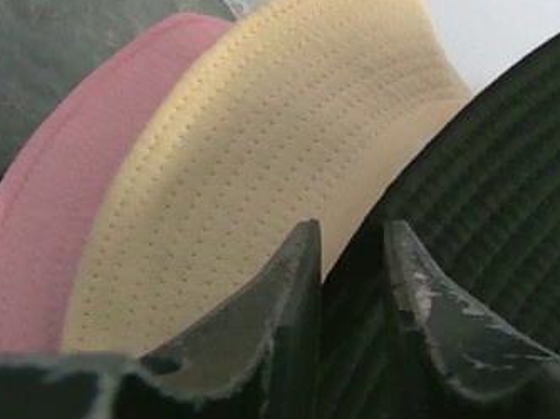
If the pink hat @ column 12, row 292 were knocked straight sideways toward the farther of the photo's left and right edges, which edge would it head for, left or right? right
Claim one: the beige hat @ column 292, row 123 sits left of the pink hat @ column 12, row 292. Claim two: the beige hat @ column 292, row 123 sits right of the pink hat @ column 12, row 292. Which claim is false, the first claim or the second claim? the first claim
